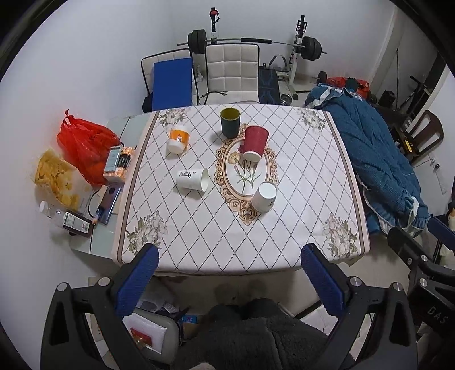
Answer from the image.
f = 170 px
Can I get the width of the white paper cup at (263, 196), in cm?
6.0
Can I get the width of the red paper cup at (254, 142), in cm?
7.6
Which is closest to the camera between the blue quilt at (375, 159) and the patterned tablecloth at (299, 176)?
patterned tablecloth
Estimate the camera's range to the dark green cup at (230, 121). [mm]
559
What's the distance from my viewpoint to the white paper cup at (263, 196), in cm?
45.5
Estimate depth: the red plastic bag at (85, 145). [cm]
47.5
